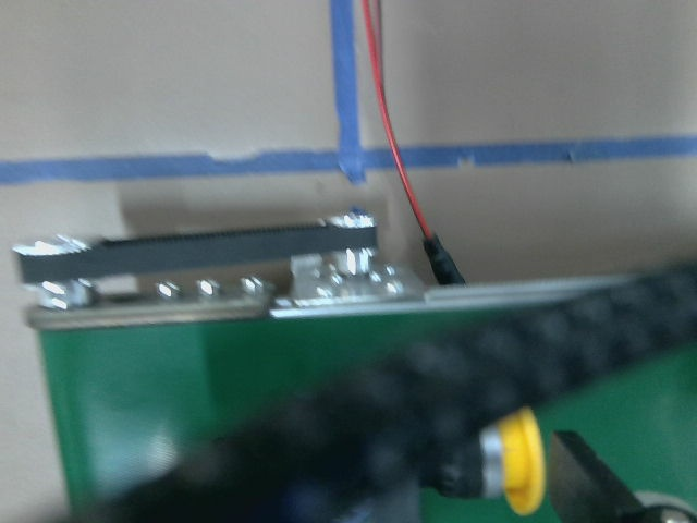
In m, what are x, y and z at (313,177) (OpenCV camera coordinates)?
(-0.018, -0.040, 0.232)

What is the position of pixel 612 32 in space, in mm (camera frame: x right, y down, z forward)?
(119, -106, 229)

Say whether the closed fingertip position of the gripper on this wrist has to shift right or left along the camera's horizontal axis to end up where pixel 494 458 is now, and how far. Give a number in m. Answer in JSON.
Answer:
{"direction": "right", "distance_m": 0.036}

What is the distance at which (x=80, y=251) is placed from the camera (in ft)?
0.54

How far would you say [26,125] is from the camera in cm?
21.9

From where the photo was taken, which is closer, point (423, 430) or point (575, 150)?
point (423, 430)

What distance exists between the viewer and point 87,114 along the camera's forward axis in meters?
0.22

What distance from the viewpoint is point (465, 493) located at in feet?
0.57

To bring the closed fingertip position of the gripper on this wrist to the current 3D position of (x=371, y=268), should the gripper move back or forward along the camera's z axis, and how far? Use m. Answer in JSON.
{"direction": "forward", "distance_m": 0.042}

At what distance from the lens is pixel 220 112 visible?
0.22 m

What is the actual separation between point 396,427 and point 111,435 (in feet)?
0.32

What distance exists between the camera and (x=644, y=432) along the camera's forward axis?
0.19 m

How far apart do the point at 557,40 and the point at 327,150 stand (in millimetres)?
115

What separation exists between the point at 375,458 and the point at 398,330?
0.140 ft

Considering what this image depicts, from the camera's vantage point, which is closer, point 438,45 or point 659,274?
point 659,274

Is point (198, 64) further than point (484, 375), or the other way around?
point (198, 64)

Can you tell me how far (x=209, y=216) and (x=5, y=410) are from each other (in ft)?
0.45

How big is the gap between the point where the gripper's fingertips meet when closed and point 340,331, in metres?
0.04

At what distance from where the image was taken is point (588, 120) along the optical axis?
0.24 m

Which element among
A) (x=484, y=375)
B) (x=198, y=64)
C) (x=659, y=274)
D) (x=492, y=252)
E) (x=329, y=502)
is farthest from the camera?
(x=492, y=252)

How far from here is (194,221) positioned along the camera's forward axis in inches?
9.13

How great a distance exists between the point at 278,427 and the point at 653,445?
0.14 metres

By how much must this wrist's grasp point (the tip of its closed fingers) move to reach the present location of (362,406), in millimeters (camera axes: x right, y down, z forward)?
(-9, -14, -7)

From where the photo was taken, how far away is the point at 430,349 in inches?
6.63

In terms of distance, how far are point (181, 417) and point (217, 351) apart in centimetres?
2.7

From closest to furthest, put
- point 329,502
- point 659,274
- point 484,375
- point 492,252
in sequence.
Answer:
1. point 329,502
2. point 484,375
3. point 659,274
4. point 492,252

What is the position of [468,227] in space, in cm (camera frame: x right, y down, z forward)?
(5.6, -1.7, 24.2)
